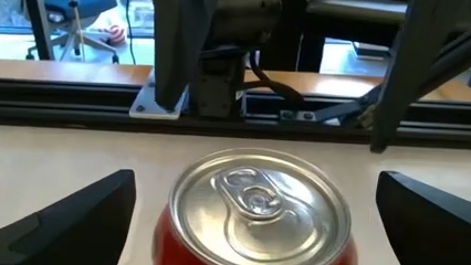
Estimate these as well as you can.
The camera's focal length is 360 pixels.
<question>How far should the hand move laterally to line up with the can seen at x=254, y=250?</question>
<answer>0.001 m to the right</answer>
<question>Tell me the up/down offset of the can seen at x=254, y=250 relative to the end effector's line of sight in the wrist image.</question>
<answer>0.006 m down</answer>
